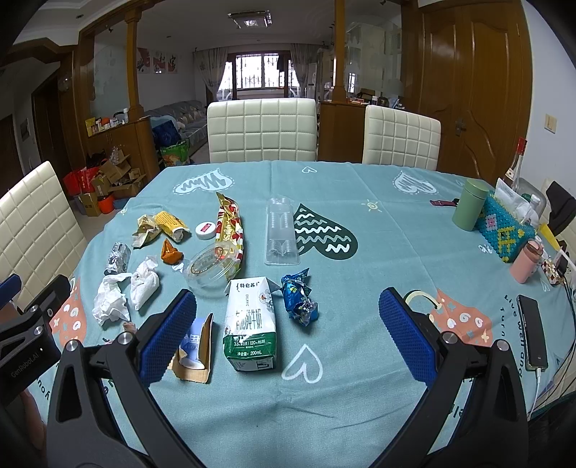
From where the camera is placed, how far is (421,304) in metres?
0.26

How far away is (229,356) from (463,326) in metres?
0.31

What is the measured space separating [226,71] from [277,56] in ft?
4.47

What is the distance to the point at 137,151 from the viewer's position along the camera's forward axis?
184.7 cm

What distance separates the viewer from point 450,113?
1.20 metres

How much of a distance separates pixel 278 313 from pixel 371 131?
770 mm

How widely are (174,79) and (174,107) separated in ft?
2.55

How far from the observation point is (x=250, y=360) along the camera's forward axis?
0.593 ft

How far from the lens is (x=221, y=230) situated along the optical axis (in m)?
0.37

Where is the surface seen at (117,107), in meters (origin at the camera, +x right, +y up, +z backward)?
(-1.987, 1.450, -1.710)

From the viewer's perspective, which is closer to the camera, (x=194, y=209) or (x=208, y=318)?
(x=208, y=318)

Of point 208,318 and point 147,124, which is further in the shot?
point 147,124

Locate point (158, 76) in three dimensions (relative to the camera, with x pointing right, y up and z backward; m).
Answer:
(-2.448, 2.922, -2.906)

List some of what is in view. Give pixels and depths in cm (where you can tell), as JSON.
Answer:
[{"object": "teal tablecloth", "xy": [359, 252], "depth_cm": 35.0}, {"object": "green canister", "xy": [470, 209], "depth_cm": 37.7}, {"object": "doors", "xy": [471, 83]}, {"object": "charging phone", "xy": [532, 332]}, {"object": "beaded tissue box", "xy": [504, 234]}, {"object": "worktop", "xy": [377, 234], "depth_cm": 38.9}]

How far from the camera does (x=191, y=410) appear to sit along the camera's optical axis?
151mm

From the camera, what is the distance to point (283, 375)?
0.19m

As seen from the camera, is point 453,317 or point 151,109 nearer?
point 453,317

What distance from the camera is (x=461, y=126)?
3.680 feet
